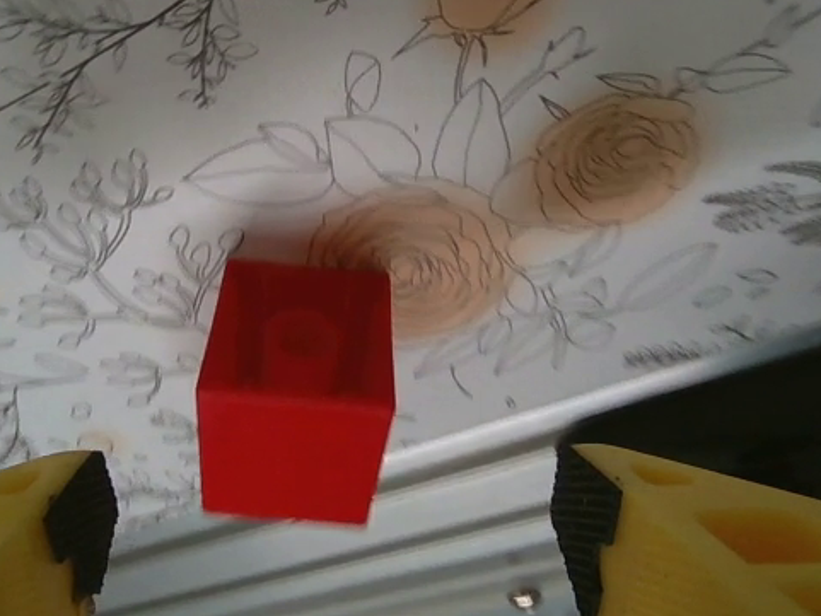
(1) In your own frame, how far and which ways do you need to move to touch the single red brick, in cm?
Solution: Travel 0.6 cm to the left, 0.2 cm up and 1.6 cm forward.
